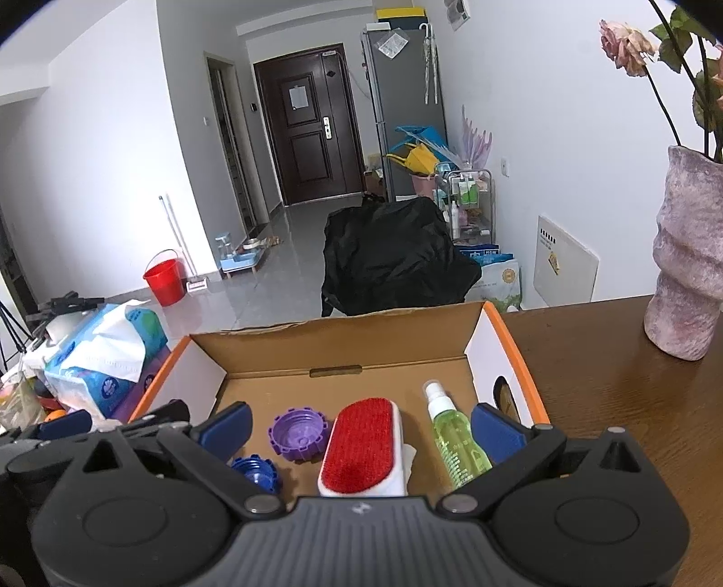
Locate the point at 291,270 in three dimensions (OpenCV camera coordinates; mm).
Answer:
(-550, -429, 2521)

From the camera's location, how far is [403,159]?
7.421 feet

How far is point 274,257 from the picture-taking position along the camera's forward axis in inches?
110.48

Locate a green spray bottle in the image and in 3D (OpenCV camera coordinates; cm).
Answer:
[454, 443], at (6.8, 8.8, 23.7)

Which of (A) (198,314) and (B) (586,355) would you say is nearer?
(B) (586,355)

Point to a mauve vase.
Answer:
(687, 262)

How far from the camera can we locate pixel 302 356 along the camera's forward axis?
1.173 feet

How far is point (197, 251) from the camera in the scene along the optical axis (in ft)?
7.973

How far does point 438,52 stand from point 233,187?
7.418ft

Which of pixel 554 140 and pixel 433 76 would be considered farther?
pixel 433 76

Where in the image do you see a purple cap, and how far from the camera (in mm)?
[298, 433], 279 mm

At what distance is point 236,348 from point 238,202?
3.196 meters

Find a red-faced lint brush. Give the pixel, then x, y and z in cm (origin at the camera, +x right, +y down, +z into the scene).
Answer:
(361, 446), at (-0.1, 8.2, 21.9)

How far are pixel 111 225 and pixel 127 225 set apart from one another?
0.193m

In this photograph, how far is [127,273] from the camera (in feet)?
8.120

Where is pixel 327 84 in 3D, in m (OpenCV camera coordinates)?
(-0.459, -3.078, 3.450)

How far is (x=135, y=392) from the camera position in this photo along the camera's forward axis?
0.964ft

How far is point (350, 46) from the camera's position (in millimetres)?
3127

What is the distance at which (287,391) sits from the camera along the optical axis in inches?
13.80

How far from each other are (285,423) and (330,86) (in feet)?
14.688

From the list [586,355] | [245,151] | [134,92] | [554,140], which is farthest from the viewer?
[245,151]

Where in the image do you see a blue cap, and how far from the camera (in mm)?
(255,472), 246 mm
